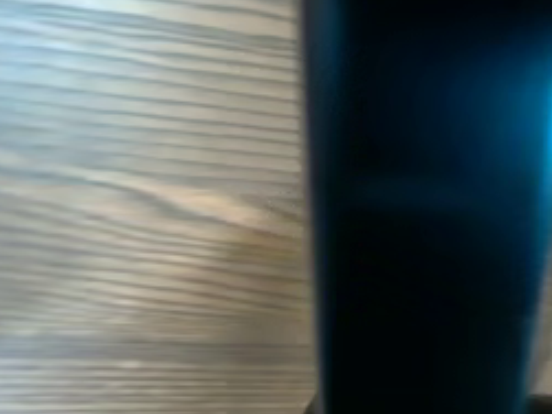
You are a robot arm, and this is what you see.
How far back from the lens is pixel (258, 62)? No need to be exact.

35 cm

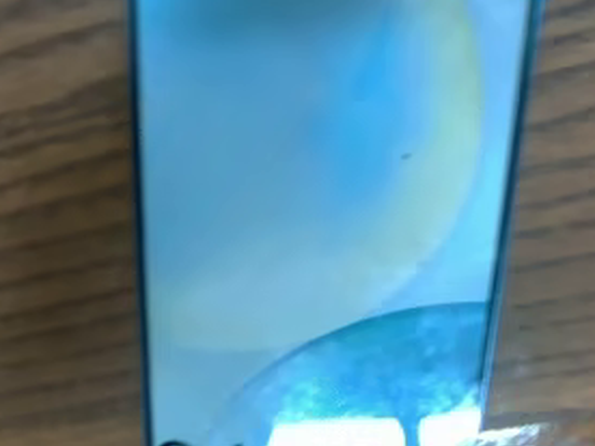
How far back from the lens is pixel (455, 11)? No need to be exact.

13 cm

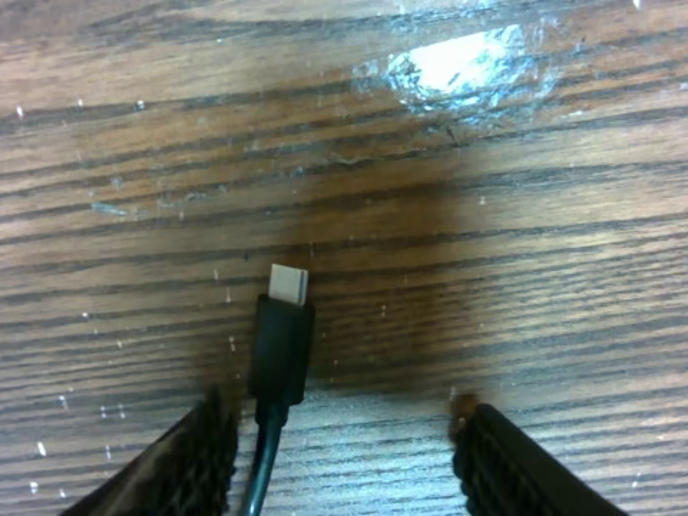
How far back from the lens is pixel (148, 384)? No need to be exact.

10 cm

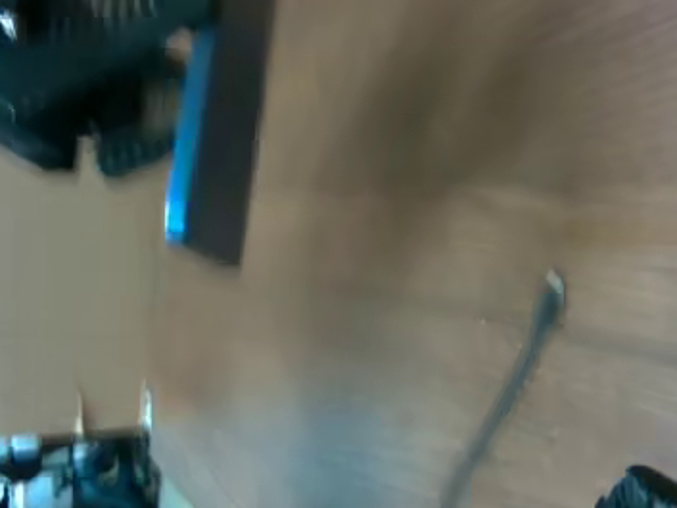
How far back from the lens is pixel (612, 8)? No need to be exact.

33 cm

